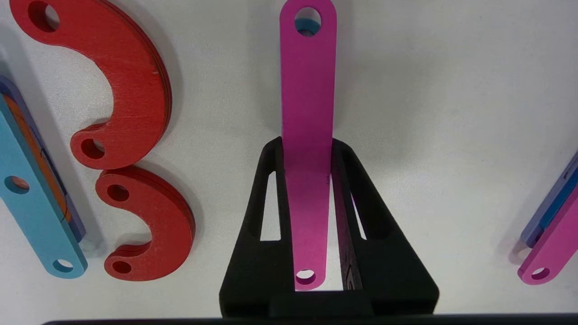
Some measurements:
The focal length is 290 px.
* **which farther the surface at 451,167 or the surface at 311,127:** The surface at 451,167
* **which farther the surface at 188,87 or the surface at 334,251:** The surface at 334,251
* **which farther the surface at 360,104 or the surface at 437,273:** The surface at 437,273
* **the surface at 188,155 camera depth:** 13.4 cm
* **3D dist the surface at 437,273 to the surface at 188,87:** 17.3 cm
